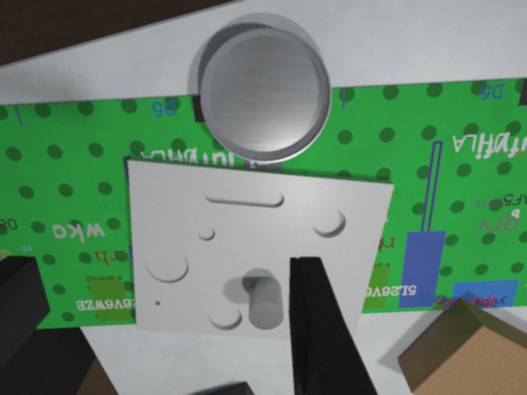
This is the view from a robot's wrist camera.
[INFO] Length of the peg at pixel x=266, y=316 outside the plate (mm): 36
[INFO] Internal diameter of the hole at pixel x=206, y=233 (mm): 15
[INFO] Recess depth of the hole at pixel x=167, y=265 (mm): 3
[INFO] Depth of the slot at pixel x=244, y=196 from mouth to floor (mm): 5
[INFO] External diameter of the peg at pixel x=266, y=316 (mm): 30
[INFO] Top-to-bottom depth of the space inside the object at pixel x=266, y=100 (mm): 12
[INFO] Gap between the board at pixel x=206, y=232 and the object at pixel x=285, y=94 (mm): 11
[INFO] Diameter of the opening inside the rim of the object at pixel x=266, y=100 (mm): 94
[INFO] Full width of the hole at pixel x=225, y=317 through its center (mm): 33
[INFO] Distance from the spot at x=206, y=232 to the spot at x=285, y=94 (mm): 135
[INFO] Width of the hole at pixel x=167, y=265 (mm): 39
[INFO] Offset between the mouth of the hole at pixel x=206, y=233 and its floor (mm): 4
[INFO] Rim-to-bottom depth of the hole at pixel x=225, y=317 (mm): 6
